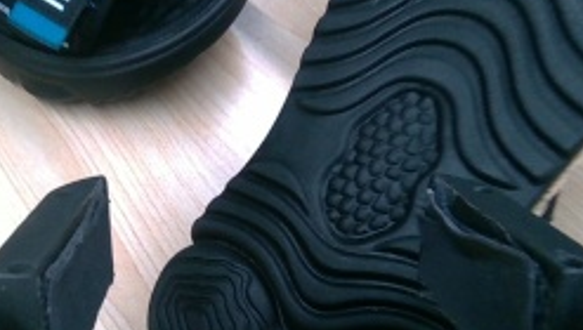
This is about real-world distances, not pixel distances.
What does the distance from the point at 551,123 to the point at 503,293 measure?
6.0 cm

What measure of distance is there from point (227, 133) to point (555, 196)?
0.420 feet

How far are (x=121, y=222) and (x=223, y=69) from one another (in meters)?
0.080

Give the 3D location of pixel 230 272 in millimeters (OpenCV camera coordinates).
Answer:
(-16, 28, 131)

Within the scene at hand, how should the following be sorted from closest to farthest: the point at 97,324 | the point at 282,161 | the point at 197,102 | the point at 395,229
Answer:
1. the point at 395,229
2. the point at 282,161
3. the point at 97,324
4. the point at 197,102

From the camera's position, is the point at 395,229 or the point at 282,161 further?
the point at 282,161

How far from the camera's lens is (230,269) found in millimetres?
131

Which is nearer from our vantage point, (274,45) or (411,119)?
(411,119)

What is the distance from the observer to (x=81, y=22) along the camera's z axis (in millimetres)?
168

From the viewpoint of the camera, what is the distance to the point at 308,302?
4.90 inches

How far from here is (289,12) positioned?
0.786 feet

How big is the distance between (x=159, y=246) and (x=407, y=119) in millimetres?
98

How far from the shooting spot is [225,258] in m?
0.133

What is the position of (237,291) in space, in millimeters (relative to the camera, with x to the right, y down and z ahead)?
(-14, 32, 128)

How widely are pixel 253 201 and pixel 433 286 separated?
5.6cm

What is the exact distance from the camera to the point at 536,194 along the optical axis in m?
0.113

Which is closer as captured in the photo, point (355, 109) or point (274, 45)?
point (355, 109)

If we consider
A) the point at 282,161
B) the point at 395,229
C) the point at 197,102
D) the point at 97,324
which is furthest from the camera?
the point at 197,102

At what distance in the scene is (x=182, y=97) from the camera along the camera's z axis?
0.689 feet

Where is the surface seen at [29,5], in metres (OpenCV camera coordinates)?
(-0.085, -0.052, 0.157)

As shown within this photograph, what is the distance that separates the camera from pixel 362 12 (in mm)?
143

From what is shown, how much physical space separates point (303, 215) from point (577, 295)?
0.230 ft

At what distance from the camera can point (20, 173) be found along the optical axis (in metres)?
0.184
